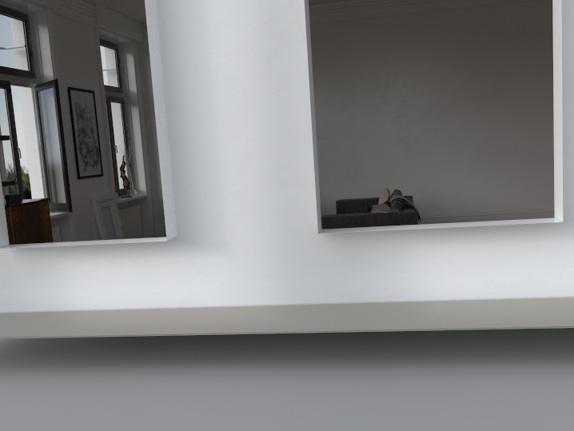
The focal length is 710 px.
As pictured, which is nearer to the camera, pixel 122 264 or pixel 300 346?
pixel 122 264

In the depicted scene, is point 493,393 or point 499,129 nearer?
point 493,393

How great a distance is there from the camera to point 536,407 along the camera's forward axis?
203 inches

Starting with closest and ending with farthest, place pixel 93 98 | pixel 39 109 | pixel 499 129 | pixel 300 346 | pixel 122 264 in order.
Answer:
pixel 122 264 → pixel 300 346 → pixel 39 109 → pixel 93 98 → pixel 499 129

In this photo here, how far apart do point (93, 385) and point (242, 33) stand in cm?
333

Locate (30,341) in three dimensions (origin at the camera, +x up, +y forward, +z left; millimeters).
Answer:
(-1439, 7945, 2944)

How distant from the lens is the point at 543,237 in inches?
227

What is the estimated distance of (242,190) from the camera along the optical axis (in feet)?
20.0

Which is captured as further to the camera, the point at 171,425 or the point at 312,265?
the point at 312,265

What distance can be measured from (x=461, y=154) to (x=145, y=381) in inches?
314

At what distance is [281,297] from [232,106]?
5.51 ft

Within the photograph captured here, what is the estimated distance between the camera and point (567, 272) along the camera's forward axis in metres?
5.77

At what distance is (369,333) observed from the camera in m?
7.43

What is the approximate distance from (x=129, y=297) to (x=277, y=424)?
79.0 inches

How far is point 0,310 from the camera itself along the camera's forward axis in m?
6.55

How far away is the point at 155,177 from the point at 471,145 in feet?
18.8

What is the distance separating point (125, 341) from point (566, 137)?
4.84 meters

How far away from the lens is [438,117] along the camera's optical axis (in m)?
12.5

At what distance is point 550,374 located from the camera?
5.83 metres

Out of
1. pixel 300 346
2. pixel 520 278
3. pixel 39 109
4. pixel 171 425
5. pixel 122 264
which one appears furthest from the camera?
pixel 39 109

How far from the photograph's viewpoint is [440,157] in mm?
12540

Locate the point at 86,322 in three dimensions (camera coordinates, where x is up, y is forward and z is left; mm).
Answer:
(-990, 6436, 1854)

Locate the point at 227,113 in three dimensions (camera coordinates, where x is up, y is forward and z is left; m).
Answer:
(0.86, 6.03, 0.51)
